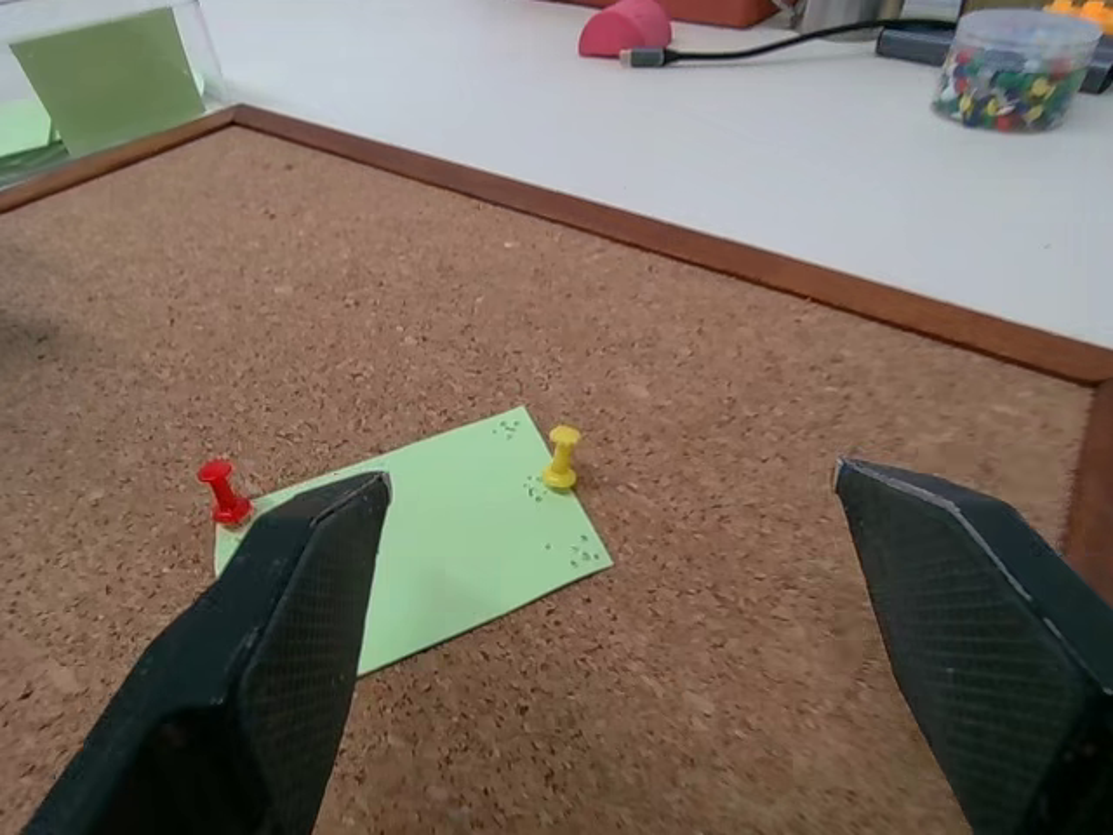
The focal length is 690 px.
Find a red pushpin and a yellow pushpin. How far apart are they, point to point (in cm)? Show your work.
Red pushpin: at (225, 491), depth ≈ 14.3 cm
Yellow pushpin: at (562, 456), depth ≈ 14.8 cm
Gap across the image ≈ 7.1 cm
Depth gap = 14.8 − 14.3 = 0.5 cm
Distance = √(gap across the image² + depth gap²) = √(7.1² + 0.5²) = 7.1 cm
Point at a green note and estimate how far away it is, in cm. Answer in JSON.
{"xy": [425, 540], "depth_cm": 14.3}
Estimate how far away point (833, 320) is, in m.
0.194
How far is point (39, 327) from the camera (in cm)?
20.8
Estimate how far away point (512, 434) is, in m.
0.165
